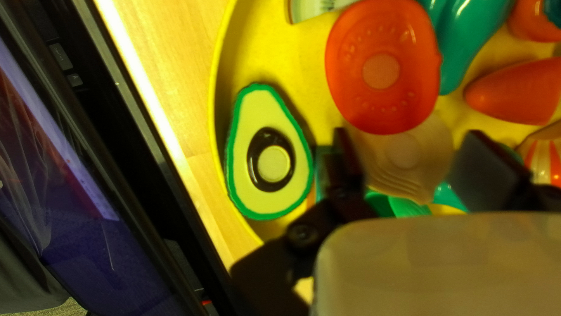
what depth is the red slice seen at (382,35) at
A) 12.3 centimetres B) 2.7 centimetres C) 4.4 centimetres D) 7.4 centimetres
A
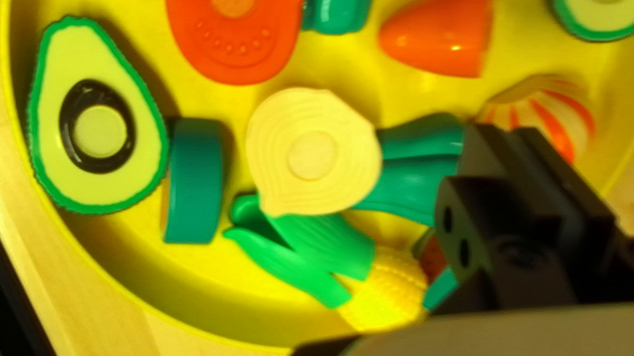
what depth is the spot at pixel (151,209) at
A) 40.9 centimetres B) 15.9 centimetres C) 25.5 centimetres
C
